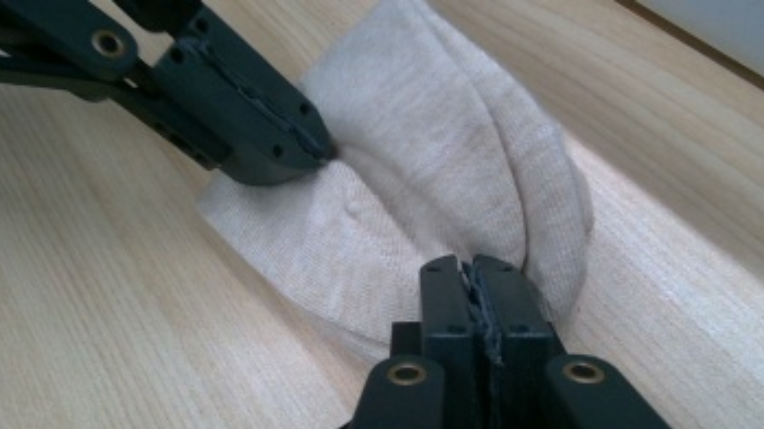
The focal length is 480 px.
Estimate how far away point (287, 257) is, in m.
0.111
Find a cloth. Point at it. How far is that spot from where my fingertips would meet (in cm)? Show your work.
Where the fingertips would meet: pixel (461, 290), depth ≈ 11.2 cm
Cloth: pixel (452, 180), depth ≈ 9.6 cm
Forward = object depth − fingertip depth = 9.6 − 11.2 = -1.6 cm
Right of the fingertips ≈ -0.3 cm
Down from the fingertips ≈ -2.3 cm
Straight-line distance = √(forward² + right² + down²) = √((-1.6)² + (-0.3)² + (-2.3)²) = 2.8 cm
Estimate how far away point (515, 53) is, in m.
0.146
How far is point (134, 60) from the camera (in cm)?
9.1
